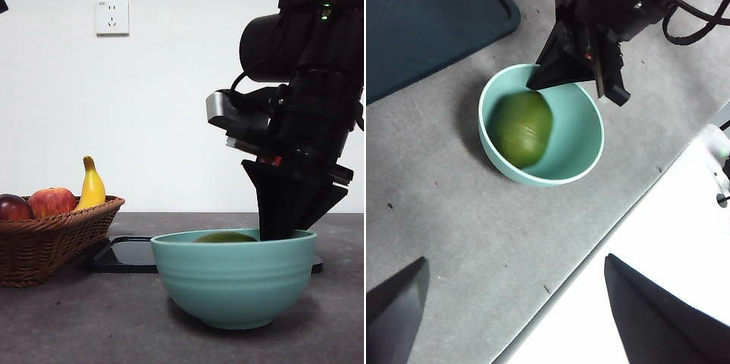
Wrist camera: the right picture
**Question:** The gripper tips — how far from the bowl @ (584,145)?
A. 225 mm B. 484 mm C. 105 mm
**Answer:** A

